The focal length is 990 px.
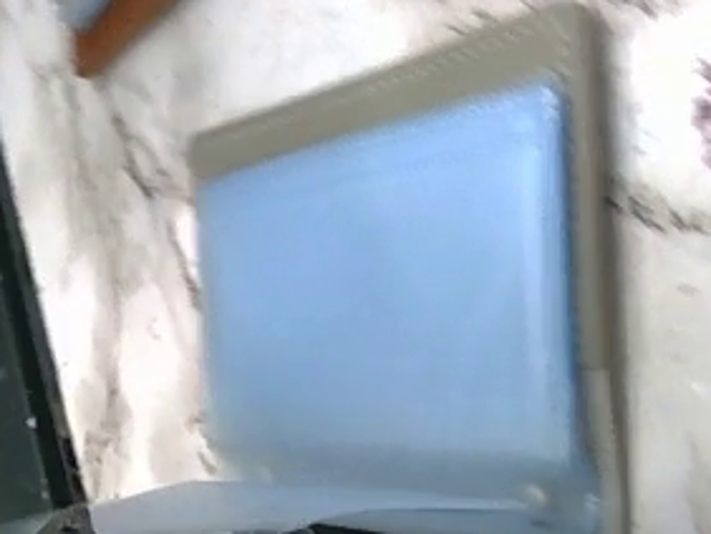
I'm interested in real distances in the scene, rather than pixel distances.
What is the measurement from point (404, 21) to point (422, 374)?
70mm

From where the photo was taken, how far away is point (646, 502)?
0.525 feet

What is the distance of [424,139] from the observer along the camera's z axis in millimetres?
181

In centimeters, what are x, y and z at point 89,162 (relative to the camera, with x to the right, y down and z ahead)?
(-7.8, -3.1, 28.8)

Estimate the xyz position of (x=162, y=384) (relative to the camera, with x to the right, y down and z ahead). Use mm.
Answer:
(-51, 31, 258)

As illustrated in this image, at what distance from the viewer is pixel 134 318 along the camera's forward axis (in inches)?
10.61

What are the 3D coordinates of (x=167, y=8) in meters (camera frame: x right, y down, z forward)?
(-0.048, -0.065, 0.256)

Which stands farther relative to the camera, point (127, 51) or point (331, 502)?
point (127, 51)

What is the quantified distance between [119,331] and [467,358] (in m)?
0.13

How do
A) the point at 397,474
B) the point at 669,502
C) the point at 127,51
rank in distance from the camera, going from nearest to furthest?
the point at 669,502 → the point at 397,474 → the point at 127,51

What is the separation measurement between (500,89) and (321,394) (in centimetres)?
6.6

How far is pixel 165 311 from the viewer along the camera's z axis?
0.26 metres

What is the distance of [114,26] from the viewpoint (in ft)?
0.88

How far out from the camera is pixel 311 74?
0.722 ft

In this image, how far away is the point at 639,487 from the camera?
0.16 m

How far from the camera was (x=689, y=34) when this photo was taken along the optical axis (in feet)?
0.53

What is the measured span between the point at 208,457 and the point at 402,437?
0.08 meters

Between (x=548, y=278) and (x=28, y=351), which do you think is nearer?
(x=548, y=278)

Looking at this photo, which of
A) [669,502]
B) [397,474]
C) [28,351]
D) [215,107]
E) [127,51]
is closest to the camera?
[669,502]

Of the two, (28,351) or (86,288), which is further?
(28,351)

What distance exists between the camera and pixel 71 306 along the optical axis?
0.29 m

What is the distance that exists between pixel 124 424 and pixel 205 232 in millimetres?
75

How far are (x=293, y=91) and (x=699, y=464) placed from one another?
11.7 centimetres
